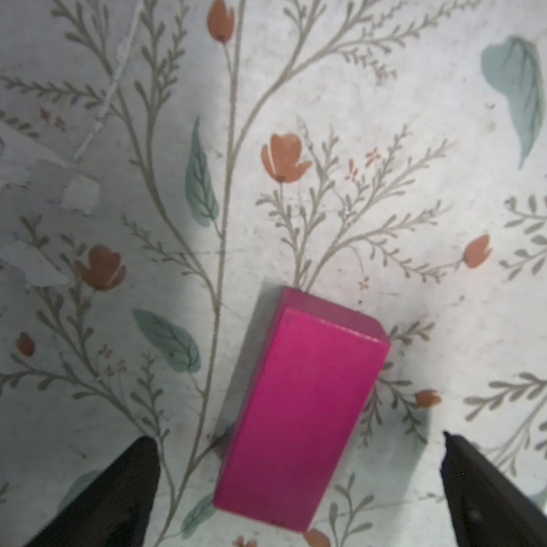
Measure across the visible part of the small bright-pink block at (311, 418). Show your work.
Actual size ≈ 2.9 cm
Opposite edges: (247, 395), (352, 433)
Size in pixels = sqrt((352 - 247)^2 + (433 - 395)^2) = 112 px
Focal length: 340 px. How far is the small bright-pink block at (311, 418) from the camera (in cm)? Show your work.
Depth = focal length * actual size / size in pixels = 340 * 2.9 / 112 = 8.8 cm
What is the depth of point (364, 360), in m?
0.08
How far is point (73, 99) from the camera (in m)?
0.08
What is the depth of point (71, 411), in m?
0.10
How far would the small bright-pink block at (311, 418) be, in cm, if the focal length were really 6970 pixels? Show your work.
Depth = focal length * actual size / size in pixels = 6970 * 2.9 / 112 = 180.5 cm
